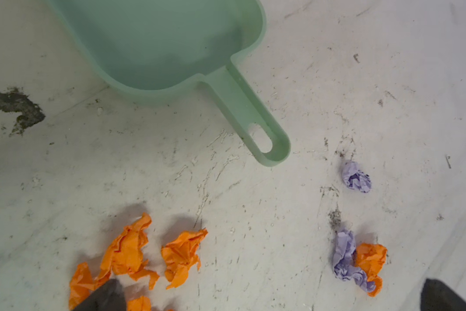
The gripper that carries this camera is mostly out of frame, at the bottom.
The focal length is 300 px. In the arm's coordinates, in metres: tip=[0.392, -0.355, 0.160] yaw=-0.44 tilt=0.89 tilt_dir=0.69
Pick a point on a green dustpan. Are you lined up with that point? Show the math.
Green dustpan: at (157, 6)
Spot straight below the gripper: (188, 265)
Offset right in the image: about -0.038 m
Offset up in the image: about 0.181 m
Image right, in the arm's axes = (cos(yaw), sin(yaw)) = (cos(-0.44), sin(-0.44)) = (0.905, -0.426)
Image up, in the arm's axes = (-sin(yaw), cos(yaw)) = (0.426, 0.905)
Move = offset right * image right + offset up * image up = -0.038 * (0.905, -0.426) + 0.181 * (0.426, 0.905) = (0.043, 0.180) m
New position = tip + move = (0.392, -0.355) + (0.043, 0.180) = (0.435, -0.175) m
Length of the move = sqrt(0.043^2 + 0.180^2) = 0.185 m
Lined up (within 0.02 m)? 0.185 >= 0.02, so no
